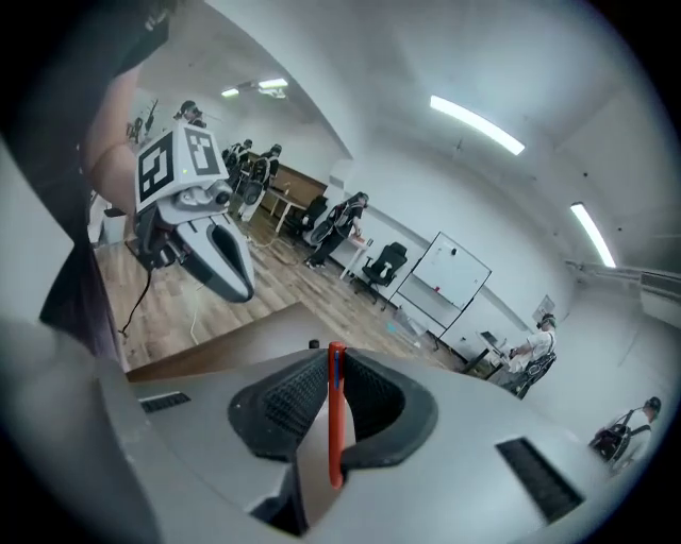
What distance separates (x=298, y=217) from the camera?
136.68 inches

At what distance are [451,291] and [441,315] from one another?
1.646 ft

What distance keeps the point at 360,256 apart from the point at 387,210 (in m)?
1.072

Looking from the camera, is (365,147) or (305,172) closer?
(365,147)

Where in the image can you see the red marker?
(334,413)

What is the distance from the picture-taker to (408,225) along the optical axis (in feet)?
9.316

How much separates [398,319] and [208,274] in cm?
302.1

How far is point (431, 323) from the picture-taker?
2760 millimetres

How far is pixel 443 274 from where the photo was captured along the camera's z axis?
100.80 inches

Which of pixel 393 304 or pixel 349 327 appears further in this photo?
pixel 393 304

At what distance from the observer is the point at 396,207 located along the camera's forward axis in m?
2.888

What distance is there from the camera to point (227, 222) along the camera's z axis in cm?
17.8

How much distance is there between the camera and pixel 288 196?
3.725 meters

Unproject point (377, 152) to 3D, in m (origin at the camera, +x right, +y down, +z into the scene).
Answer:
(0.809, -2.441, 2.862)

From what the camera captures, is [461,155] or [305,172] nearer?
[461,155]

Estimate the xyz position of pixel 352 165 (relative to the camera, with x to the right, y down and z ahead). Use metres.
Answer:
(0.300, -2.167, 2.981)

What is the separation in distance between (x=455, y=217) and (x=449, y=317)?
1.852 meters

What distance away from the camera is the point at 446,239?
2.490m
